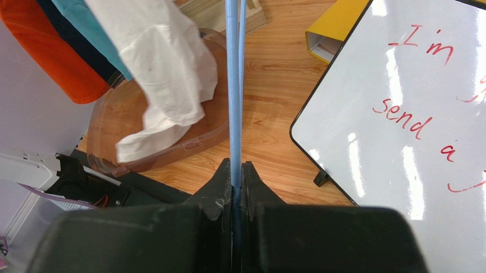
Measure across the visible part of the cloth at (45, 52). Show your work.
Real size ≈ 7.5 cm
Endpoints: (35, 61), (61, 39)
Size in the image = √((61 - 35)² + (61 - 39)²) = 34 px
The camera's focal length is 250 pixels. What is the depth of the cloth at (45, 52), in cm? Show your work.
Distance from the camera = focal length × real size / size in the image = 250 × 7.5 / 34 = 55.1 cm
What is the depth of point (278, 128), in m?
0.545
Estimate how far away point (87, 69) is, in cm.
61.9
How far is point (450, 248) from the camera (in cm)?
30.6
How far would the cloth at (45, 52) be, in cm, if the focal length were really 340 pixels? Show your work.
Distance from the camera = focal length × real size / size in the image = 340 × 7.5 / 34 = 75.0 cm
